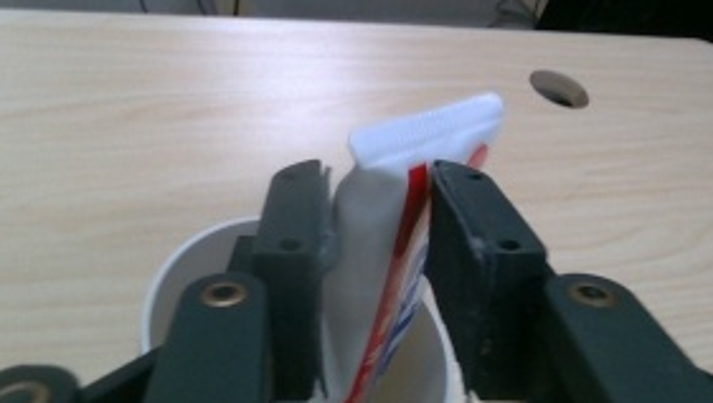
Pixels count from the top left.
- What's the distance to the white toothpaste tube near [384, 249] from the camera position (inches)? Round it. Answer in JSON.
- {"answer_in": 4}
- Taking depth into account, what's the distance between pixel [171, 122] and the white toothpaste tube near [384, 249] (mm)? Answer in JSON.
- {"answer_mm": 246}
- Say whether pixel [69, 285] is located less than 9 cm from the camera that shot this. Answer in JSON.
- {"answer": false}
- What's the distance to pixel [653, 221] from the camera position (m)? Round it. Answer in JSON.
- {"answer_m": 0.36}
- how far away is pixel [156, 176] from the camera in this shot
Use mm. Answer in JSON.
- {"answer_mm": 283}
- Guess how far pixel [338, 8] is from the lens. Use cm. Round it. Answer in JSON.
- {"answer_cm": 170}
